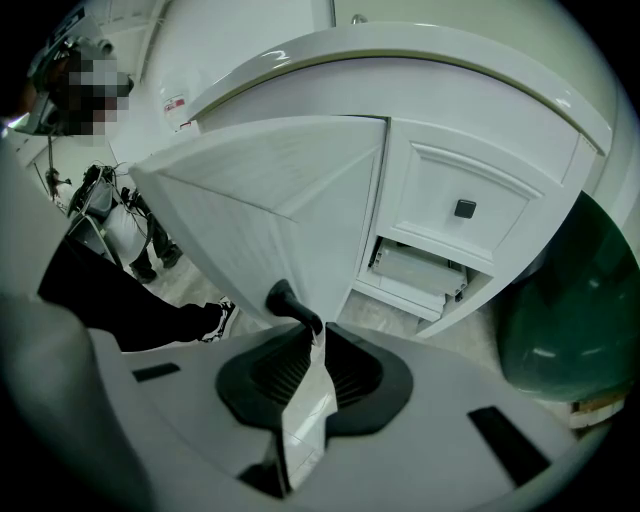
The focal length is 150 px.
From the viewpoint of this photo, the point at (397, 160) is 20cm away.
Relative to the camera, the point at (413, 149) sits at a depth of 18cm.
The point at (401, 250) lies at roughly 35cm from the camera.
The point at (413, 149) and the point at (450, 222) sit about 14cm from each other.
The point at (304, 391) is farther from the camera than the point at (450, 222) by 21cm.
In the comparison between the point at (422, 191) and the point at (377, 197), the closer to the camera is the point at (422, 191).
